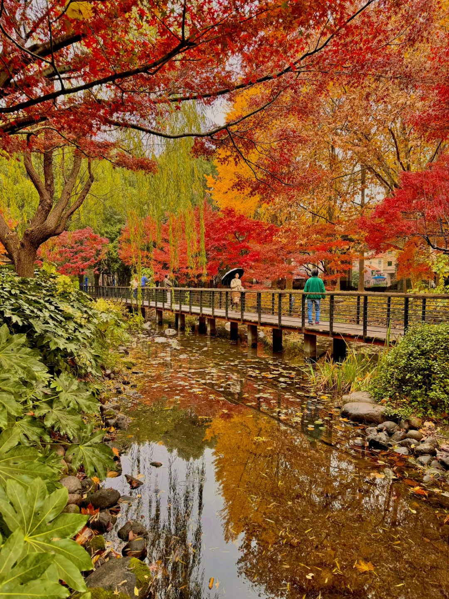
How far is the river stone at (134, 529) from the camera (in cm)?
269.9
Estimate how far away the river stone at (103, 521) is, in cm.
272.3
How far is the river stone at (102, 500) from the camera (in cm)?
301.0
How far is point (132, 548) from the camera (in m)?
2.492
